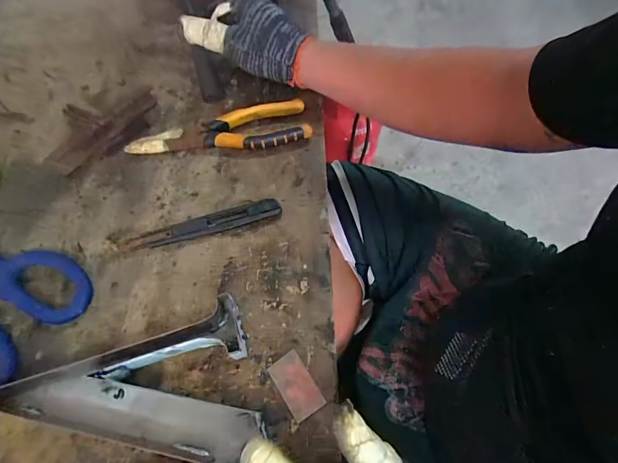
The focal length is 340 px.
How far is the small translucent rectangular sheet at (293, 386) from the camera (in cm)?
25.7
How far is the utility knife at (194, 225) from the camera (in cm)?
31.7
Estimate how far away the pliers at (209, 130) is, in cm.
36.4
